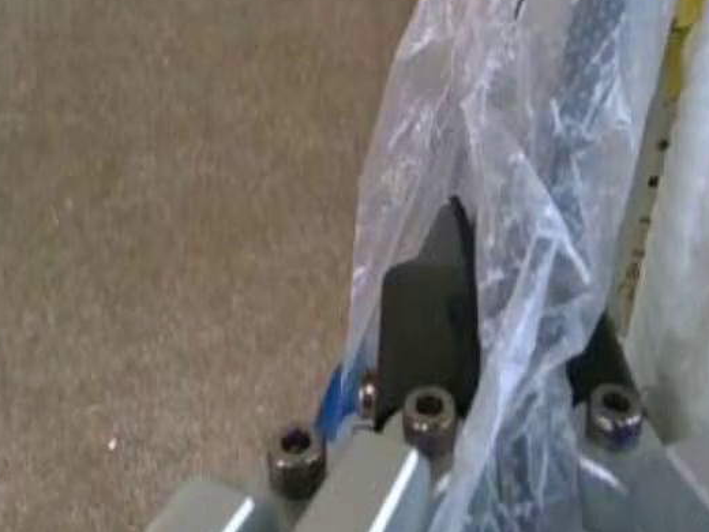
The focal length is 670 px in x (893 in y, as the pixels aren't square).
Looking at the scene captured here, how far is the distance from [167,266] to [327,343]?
0.117m

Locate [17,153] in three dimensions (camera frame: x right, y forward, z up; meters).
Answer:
(-0.234, 0.486, 0.059)

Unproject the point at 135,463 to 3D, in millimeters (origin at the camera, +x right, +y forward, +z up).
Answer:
(-128, 405, -87)

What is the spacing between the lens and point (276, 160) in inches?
20.92

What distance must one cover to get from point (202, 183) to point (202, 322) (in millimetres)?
91

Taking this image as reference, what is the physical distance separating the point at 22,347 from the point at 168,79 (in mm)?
200

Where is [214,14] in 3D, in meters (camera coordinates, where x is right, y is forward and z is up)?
(-0.120, 0.591, 0.165)

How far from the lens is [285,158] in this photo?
0.535 m

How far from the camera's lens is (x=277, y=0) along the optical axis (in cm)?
61.8

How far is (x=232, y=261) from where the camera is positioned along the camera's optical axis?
1.576ft

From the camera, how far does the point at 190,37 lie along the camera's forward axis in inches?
22.48

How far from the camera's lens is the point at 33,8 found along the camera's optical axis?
550 mm

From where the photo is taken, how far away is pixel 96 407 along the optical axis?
0.415m

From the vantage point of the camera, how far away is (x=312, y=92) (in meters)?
0.575

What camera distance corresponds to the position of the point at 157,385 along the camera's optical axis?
1.406ft

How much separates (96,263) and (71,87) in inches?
4.94

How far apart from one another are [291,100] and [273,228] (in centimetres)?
10.5

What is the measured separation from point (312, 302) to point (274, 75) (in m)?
0.173
